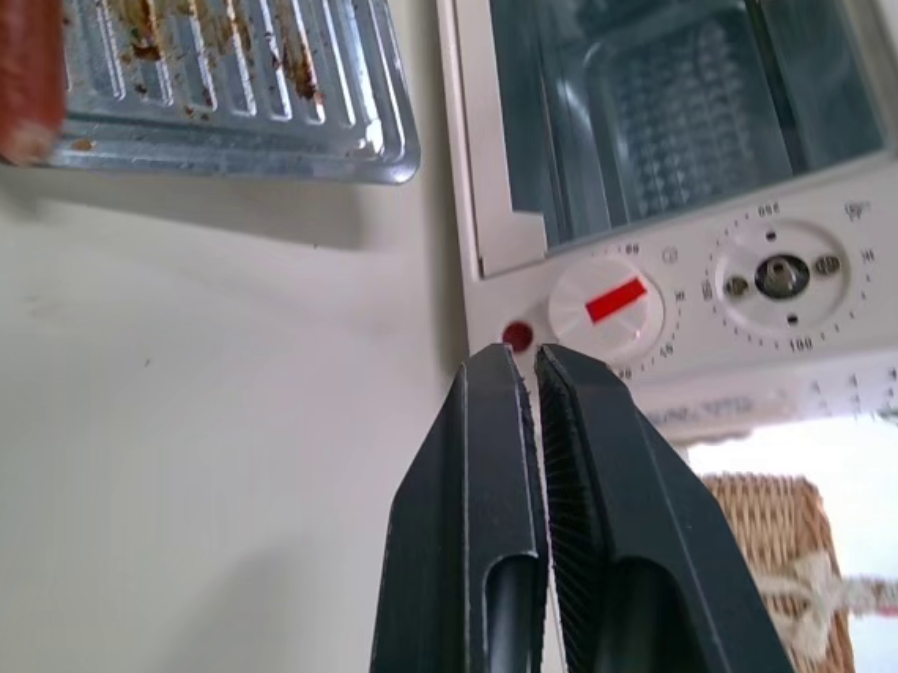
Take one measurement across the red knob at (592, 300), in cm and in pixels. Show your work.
True span ≈ 4.0 cm
Endpoints: (556, 282), (659, 334)
Apparent span = √((659 − 556)² + (334 − 282)²) = 115 px
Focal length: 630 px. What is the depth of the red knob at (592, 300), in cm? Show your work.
Depth = focal length × true span ÷ apparent span = 630 × 4.0 ÷ 115 = 21.9 cm
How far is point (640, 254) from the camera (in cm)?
22.0
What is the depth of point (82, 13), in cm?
15.1
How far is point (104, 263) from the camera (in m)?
0.153
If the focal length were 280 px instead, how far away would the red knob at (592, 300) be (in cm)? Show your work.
Depth = focal length × true span ÷ apparent span = 280 × 4.0 ÷ 115 = 9.7 cm
